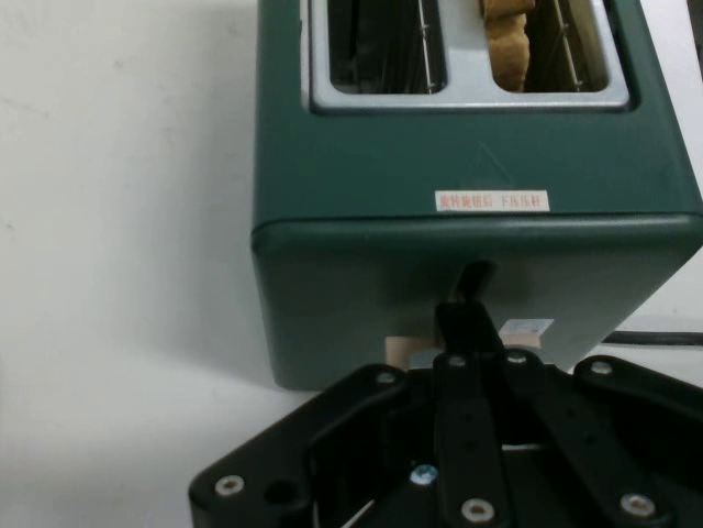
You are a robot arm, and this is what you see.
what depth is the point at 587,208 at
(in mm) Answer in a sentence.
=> That's 177 mm.
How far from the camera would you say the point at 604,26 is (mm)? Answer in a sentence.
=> That's 206 mm.
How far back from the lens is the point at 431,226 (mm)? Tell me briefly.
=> Roughly 174 mm from the viewpoint.
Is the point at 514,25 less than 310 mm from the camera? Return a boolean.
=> true
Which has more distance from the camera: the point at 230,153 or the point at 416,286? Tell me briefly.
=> Farther: the point at 230,153
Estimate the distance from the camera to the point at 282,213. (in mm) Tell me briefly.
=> 173 mm, roughly.
